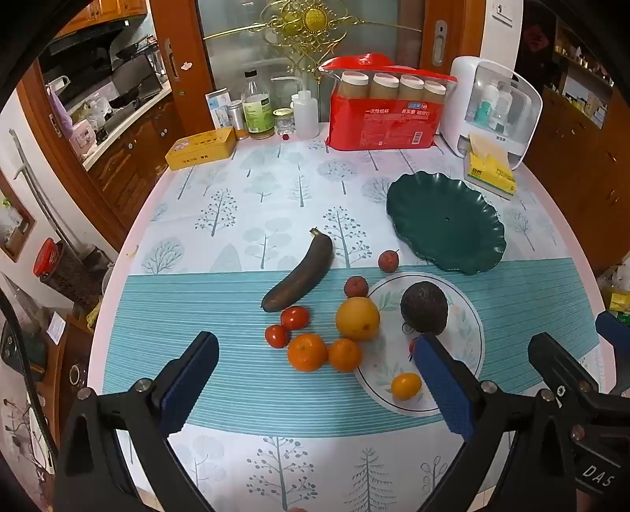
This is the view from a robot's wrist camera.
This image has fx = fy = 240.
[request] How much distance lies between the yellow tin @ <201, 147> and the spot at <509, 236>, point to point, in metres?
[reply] 0.72 metres
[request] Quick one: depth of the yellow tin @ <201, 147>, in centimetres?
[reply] 50 centimetres
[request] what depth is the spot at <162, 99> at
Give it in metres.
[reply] 1.27 metres
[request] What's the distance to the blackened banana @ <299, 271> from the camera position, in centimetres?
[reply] 31 centimetres
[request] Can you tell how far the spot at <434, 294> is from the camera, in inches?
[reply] 10 inches
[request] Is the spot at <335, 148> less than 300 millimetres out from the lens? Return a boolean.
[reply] false
